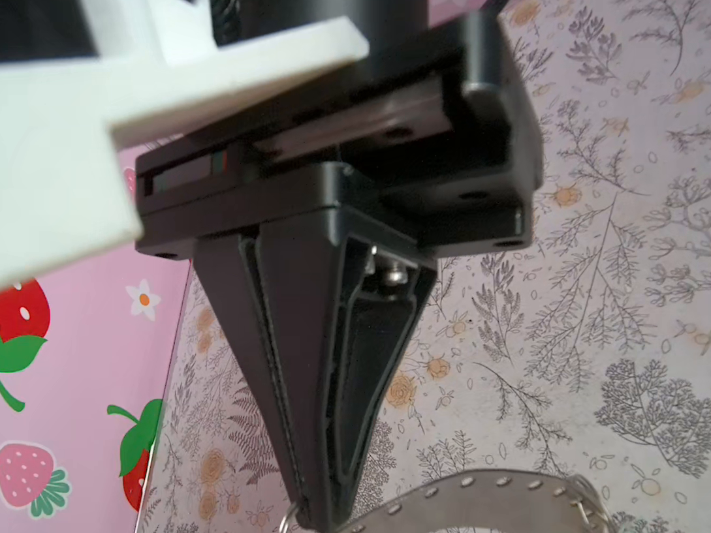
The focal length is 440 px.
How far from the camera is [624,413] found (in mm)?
325

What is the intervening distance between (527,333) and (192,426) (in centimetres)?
39.5

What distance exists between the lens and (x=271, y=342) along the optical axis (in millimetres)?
108

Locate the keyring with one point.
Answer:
[487, 500]

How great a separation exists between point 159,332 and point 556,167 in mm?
543

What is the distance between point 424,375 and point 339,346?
31.5 cm

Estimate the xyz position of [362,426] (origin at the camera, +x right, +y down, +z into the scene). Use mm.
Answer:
(1, 44, 126)

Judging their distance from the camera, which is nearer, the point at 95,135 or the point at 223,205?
the point at 95,135

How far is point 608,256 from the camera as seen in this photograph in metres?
0.387

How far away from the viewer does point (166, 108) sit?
0.060 metres

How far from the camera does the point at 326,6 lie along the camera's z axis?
0.112m

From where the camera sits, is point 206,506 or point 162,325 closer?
point 206,506

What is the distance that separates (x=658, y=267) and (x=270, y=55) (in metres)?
0.365

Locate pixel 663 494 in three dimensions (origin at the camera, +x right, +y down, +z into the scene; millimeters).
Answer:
(181, 130, 294)

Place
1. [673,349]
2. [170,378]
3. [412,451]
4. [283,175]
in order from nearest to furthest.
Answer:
1. [283,175]
2. [673,349]
3. [412,451]
4. [170,378]

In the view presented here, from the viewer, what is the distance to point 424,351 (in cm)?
41.7

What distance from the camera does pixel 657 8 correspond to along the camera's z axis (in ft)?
1.602

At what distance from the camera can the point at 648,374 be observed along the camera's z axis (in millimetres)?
332
